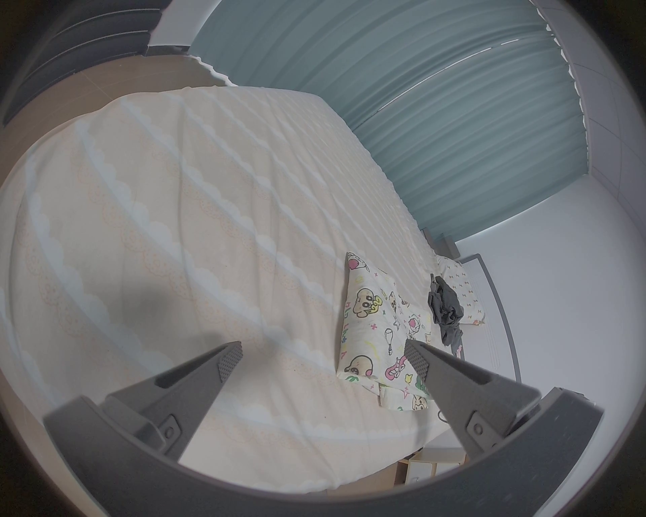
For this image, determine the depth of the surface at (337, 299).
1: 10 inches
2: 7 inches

1

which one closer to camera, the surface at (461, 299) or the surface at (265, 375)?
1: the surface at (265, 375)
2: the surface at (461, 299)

1

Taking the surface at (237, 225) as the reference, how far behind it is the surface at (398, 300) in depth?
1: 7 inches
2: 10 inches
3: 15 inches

1

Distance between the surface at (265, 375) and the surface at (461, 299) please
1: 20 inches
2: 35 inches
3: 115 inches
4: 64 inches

4

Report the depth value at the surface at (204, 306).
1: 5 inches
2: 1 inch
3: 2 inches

1

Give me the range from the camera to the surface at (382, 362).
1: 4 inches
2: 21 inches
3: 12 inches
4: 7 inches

4

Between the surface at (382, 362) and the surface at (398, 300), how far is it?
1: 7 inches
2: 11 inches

1

